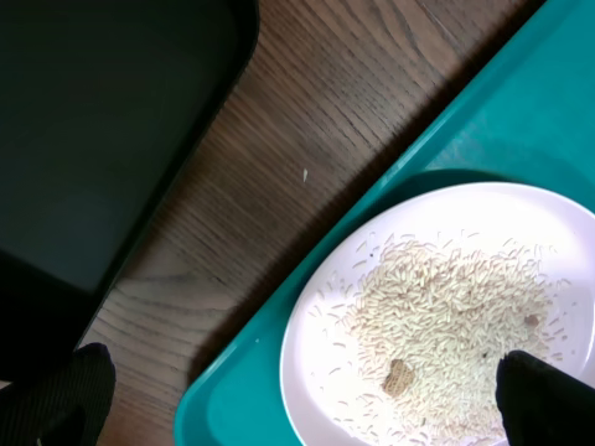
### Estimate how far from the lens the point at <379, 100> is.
approx. 183 mm

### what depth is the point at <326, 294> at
approx. 202 mm

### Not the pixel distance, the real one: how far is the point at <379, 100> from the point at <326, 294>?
approx. 96 mm

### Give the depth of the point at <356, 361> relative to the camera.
approx. 214 mm

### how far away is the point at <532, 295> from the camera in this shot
approx. 206 mm

